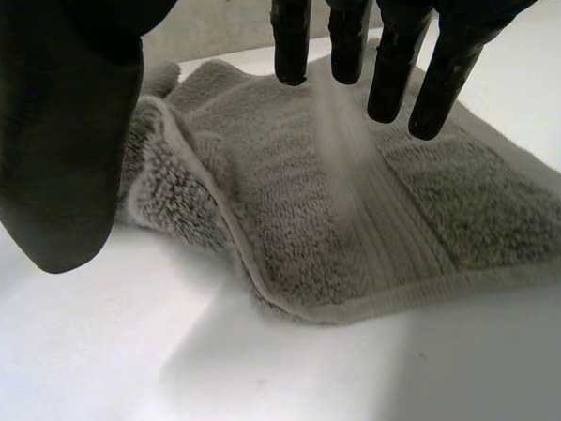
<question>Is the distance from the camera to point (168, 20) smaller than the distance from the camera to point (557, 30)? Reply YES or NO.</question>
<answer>NO</answer>
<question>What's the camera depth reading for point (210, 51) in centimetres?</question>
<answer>81.5 cm</answer>
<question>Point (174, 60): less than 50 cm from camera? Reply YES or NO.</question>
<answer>NO</answer>
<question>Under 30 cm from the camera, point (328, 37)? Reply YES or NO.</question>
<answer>NO</answer>
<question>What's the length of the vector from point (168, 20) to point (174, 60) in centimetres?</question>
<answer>8.7 cm</answer>
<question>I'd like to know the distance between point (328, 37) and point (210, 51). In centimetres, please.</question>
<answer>27.6 cm</answer>
